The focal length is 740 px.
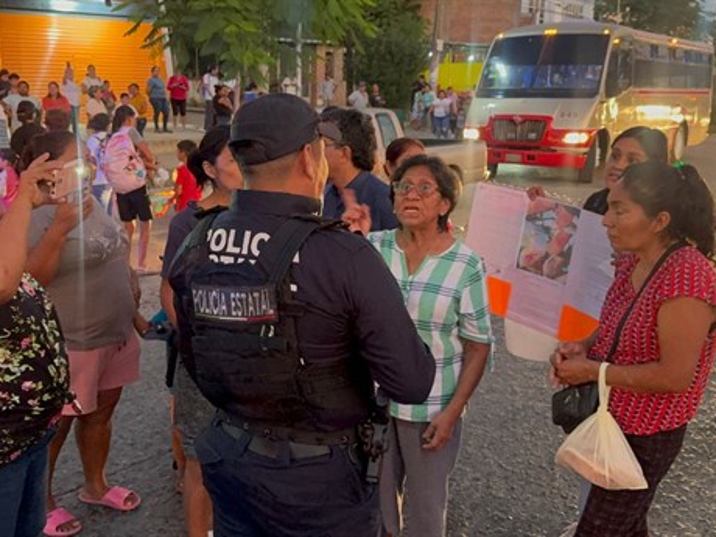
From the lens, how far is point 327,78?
27.1 meters

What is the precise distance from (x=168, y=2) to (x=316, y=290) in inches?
340

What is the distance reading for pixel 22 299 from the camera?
2342 mm

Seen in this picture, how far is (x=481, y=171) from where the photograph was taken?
43.4 feet

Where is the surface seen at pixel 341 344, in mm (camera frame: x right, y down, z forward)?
(-42, 194, 1880)

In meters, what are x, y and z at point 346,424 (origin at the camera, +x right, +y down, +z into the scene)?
(-0.03, 0.41, 1.96)

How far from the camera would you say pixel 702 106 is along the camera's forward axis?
78.0ft

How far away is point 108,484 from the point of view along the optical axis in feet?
12.4

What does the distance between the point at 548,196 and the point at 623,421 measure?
1062 mm

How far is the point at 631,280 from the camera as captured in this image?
250 centimetres

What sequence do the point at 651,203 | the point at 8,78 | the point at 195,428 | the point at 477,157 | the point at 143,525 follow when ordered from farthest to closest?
1. the point at 8,78
2. the point at 477,157
3. the point at 143,525
4. the point at 195,428
5. the point at 651,203

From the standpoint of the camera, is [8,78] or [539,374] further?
[8,78]

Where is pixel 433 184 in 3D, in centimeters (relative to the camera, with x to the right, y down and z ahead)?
(29, -33, 287)

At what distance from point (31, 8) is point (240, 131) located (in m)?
21.8

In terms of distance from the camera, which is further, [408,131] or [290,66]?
[408,131]

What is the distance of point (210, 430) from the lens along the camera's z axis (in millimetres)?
2130

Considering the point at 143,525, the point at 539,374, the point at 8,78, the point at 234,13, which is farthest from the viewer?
the point at 8,78

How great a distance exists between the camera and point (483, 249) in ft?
11.3

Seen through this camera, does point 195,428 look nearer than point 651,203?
No

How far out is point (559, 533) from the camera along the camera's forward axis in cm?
357

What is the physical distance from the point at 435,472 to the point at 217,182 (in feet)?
4.85

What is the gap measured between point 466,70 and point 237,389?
3455 cm

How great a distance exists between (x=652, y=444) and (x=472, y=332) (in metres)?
0.73
